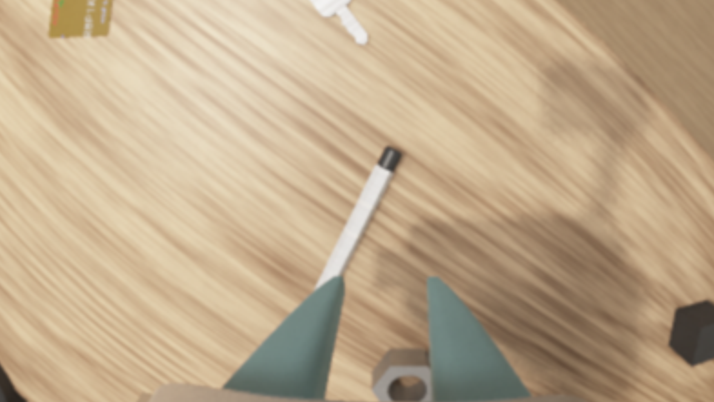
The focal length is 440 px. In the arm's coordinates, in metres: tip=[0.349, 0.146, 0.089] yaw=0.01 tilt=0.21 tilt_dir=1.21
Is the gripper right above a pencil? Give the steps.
Pencil: pixel (362, 213)
Where the gripper would land: (382, 221)
Error right in the picture ≈ -0.011 m
Error up in the picture ≈ 0.007 m
Picture right, in the arm's axes = (cos(yaw), sin(yaw)) = (cos(0.01), sin(0.01)) = (1.000, 0.010)
Picture up, in the arm's axes = (-sin(yaw), cos(yaw)) = (-0.010, 1.000)
Move = error right × picture right + error up × picture up = -0.011 × (1.000, 0.010) + 0.007 × (-0.010, 1.000) = (-0.011, 0.007) m
Target = tip + move = (0.349, 0.146) + (-0.011, 0.007) = (0.338, 0.153) m
Length of the move = √((-0.011)² + 0.007²) = 0.013 m
Lined up (within 0.02 m)? 0.013 < 0.02, so yes
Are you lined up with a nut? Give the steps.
Nut: pixel (400, 366)
Where the gripper would land: (382, 221)
Error right in the picture ≈ 0.008 m
Error up in the picture ≈ -0.086 m
Picture right, in the arm's axes = (cos(yaw), sin(yaw)) = (cos(0.01), sin(0.01)) = (1.000, 0.010)
Picture up, in the arm's axes = (-sin(yaw), cos(yaw)) = (-0.010, 1.000)
Move = error right × picture right + error up × picture up = 0.008 × (1.000, 0.010) + (-0.086) × (-0.010, 1.000) = (0.009, -0.086) m
Target = tip + move = (0.349, 0.146) + (0.009, -0.086) = (0.358, 0.060) m
Length of the move = √(0.009² + (-0.086)²) = 0.086 m
Lined up (within 0.02 m)? 0.086 ≥ 0.02, so no
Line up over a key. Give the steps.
Key: pixel (337, 6)
Where the gripper would land: (382, 221)
Error right in the picture ≈ -0.024 m
Error up in the picture ≈ 0.120 m
Picture right, in the arm's axes = (cos(yaw), sin(yaw)) = (cos(0.01), sin(0.01)) = (1.000, 0.010)
Picture up, in the arm's axes = (-sin(yaw), cos(yaw)) = (-0.010, 1.000)
Move = error right × picture right + error up × picture up = -0.024 × (1.000, 0.010) + 0.120 × (-0.010, 1.000) = (-0.025, 0.120) m
Target = tip + move = (0.349, 0.146) + (-0.025, 0.120) = (0.324, 0.266) m
Length of the move = √((-0.025)² + 0.120²) = 0.123 m
Lined up before moving (within 0.02 m)? 0.123 ≥ 0.02, so no
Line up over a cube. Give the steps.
Cube: pixel (700, 331)
Where the gripper would land: (382, 221)
Error right in the picture ≈ 0.216 m
Error up in the picture ≈ -0.082 m
Picture right, in the arm's axes = (cos(yaw), sin(yaw)) = (cos(0.01), sin(0.01)) = (1.000, 0.010)
Picture up, in the arm's axes = (-sin(yaw), cos(yaw)) = (-0.010, 1.000)
Move = error right × picture right + error up × picture up = 0.216 × (1.000, 0.010) + (-0.082) × (-0.010, 1.000) = (0.217, -0.080) m
Target = tip + move = (0.349, 0.146) + (0.217, -0.080) = (0.566, 0.066) m
Length of the move = √(0.217² + (-0.080)²) = 0.231 m
Lined up before moving (within 0.02 m)? 0.231 ≥ 0.02, so no
